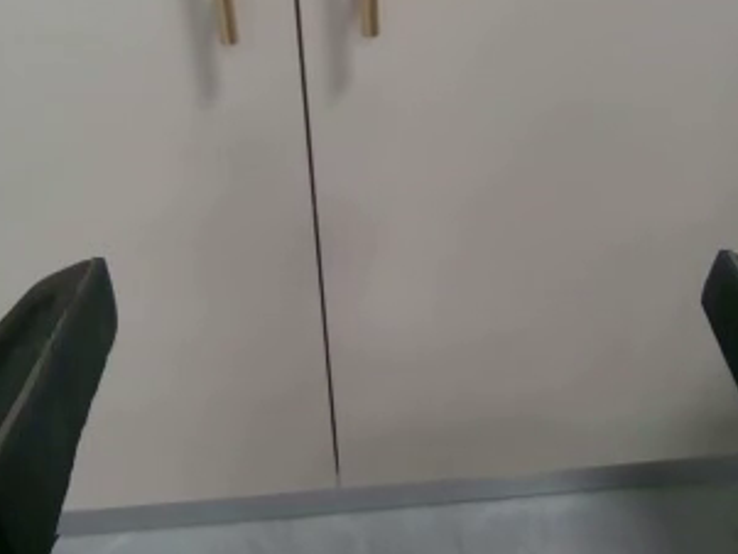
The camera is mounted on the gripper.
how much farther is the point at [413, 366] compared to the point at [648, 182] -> 10.5 centimetres
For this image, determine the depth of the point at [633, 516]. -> 80.4 centimetres
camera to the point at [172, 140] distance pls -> 52.1 centimetres
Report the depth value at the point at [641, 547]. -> 78.2 centimetres
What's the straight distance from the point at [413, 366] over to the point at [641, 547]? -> 33.2 centimetres
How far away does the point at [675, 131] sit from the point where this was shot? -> 53.1 centimetres
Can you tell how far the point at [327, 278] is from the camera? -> 59.9 centimetres
